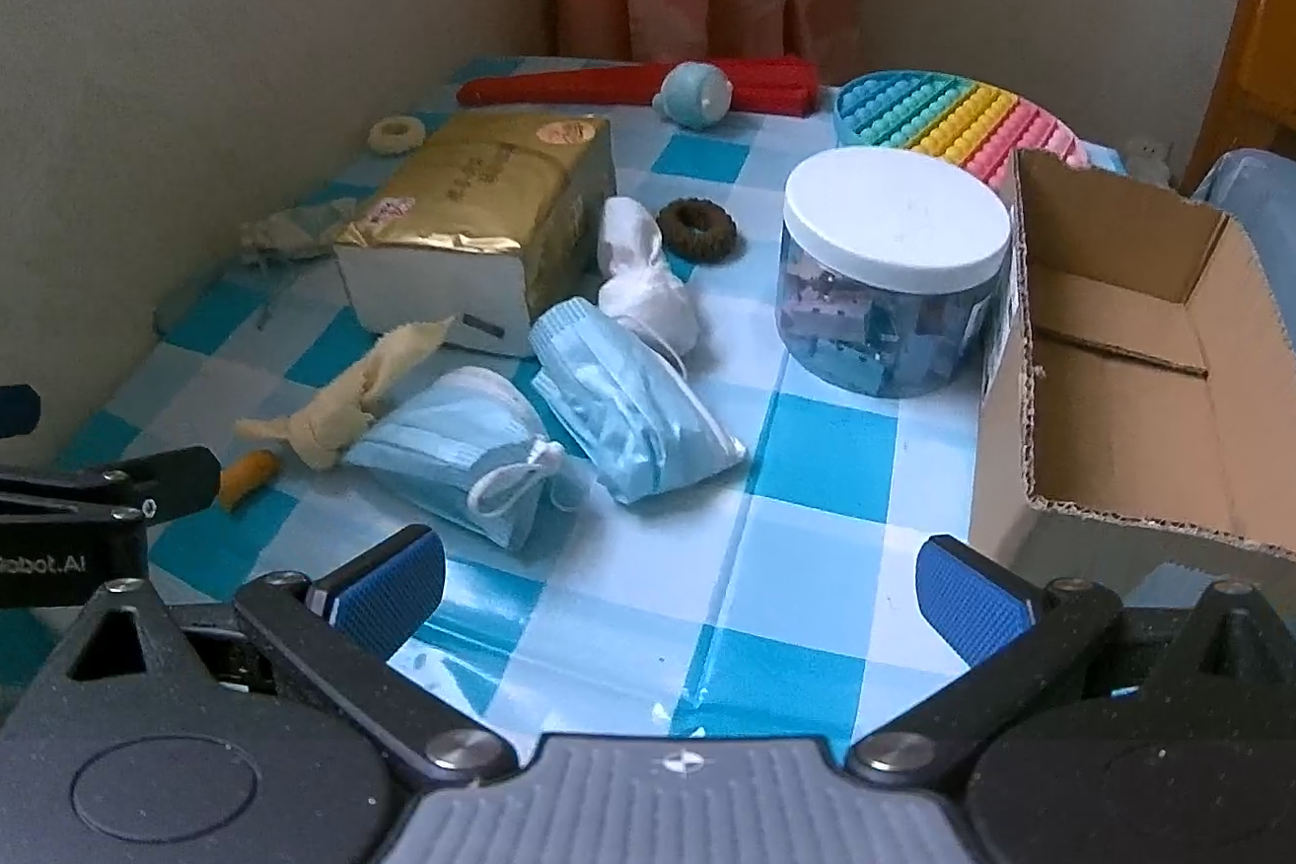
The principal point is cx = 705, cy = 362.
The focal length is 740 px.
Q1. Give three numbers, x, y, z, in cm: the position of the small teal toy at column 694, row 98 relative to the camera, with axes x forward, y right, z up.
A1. (46.0, 0.5, 17.5)

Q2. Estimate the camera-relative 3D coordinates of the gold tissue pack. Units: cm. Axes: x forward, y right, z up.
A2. (28.7, -8.4, 5.5)

